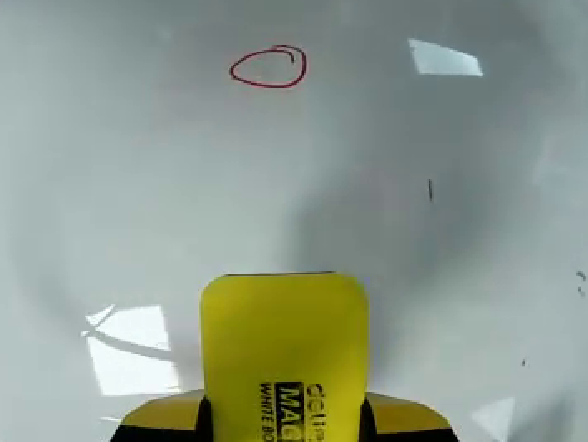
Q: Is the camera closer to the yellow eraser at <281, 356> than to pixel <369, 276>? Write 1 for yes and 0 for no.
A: 1
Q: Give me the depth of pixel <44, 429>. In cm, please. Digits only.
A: 16.8
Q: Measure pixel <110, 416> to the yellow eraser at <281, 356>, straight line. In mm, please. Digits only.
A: 165
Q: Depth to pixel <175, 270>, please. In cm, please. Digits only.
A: 18.2
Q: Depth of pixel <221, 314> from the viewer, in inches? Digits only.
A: 3.5
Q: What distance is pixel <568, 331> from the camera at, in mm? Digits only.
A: 203
